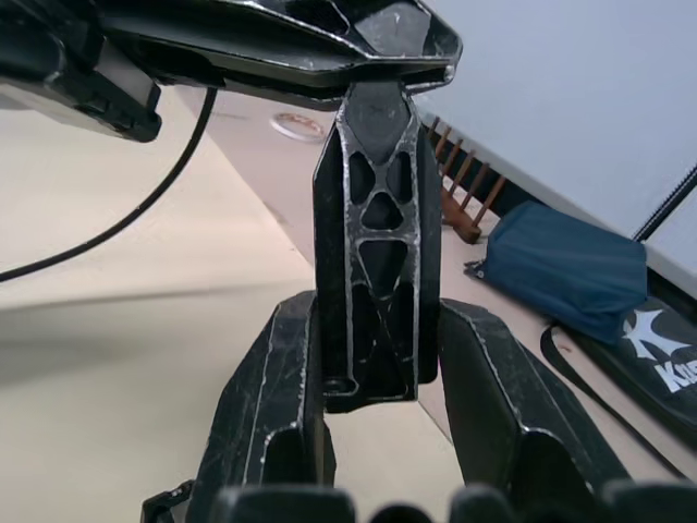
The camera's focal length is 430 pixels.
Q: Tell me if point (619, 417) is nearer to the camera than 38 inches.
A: Yes.
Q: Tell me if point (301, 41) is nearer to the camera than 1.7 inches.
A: No.
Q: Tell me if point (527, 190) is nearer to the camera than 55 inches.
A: Yes.
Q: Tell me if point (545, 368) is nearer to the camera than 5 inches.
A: Yes.
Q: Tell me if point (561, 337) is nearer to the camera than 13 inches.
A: No.
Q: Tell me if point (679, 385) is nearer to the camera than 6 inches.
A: No.
